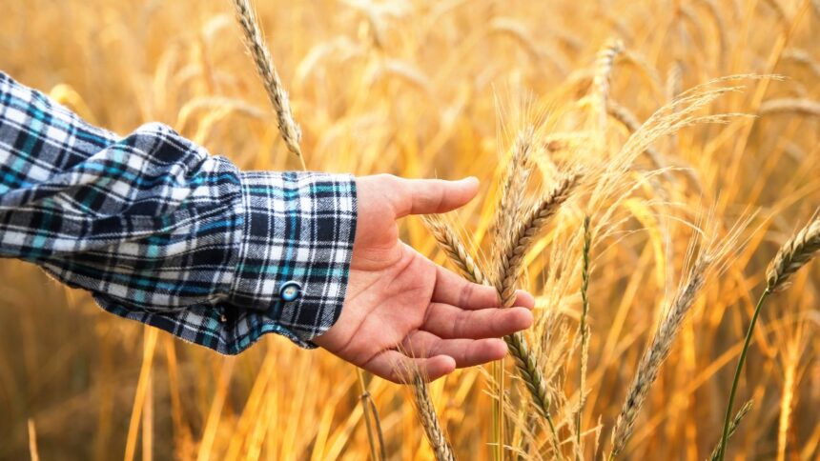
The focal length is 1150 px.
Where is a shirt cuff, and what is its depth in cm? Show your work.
Location: (293, 253)
Edges: (281, 333), (306, 173)
Apparent size = √((306 - 281)² + (333 - 173)²) = 162 px
Actual size ≈ 12.6 cm
Depth = focal length × actual size / apparent size = 1150 × 12.6 / 162 = 89.4 cm
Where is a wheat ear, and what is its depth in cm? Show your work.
Location: (529, 234)
Edges: (496, 289), (571, 171)
Apparent size = √((571 - 496)² + (289 - 171)²) = 140 px
Actual size ≈ 8.9 cm
Depth = focal length × actual size / apparent size = 1150 × 8.9 / 140 = 73.1 cm
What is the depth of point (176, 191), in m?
0.868
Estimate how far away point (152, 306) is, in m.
0.877
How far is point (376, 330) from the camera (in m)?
0.916
